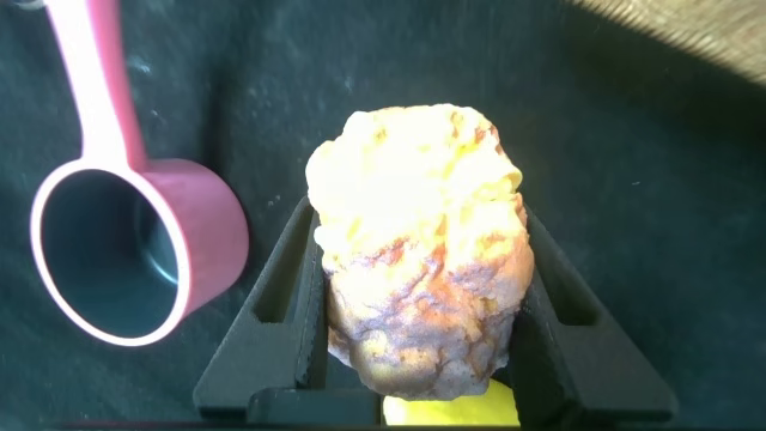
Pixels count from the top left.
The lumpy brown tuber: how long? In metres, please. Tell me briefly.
Around 0.082 m long.

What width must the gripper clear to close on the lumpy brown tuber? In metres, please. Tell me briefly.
Probably around 0.052 m.

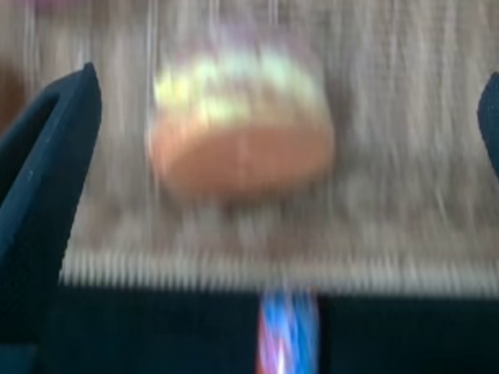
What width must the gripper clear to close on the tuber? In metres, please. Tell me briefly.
Probably around 0.068 m.

